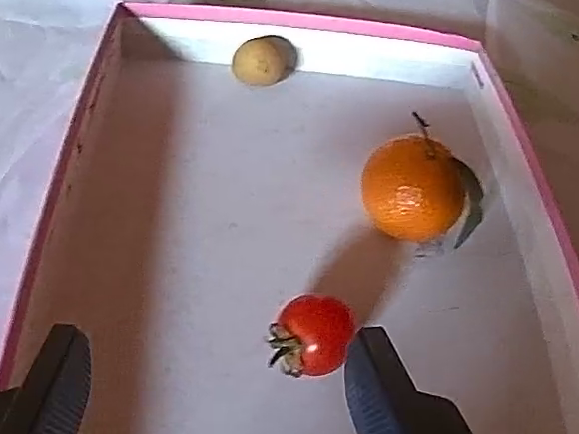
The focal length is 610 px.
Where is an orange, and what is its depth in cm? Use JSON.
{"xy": [412, 188], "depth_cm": 21.1}
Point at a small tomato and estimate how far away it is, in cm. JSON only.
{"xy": [312, 335], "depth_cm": 17.7}
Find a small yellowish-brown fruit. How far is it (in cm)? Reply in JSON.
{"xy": [266, 61], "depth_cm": 27.9}
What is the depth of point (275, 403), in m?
0.182
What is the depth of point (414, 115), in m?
0.286
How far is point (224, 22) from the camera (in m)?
0.289
